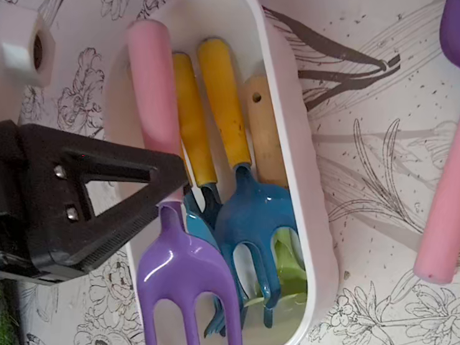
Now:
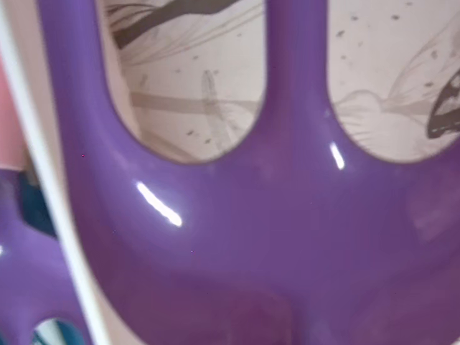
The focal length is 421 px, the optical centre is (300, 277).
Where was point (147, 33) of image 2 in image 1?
[323, 102]
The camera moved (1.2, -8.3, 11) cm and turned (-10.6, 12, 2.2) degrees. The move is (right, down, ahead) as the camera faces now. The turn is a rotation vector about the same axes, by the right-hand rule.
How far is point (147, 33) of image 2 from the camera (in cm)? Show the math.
Same point in image 1: (323, 102)
Lens distortion: small, but non-square pixels can throw off triangulation
Depth by eye ≈ 17.4 cm
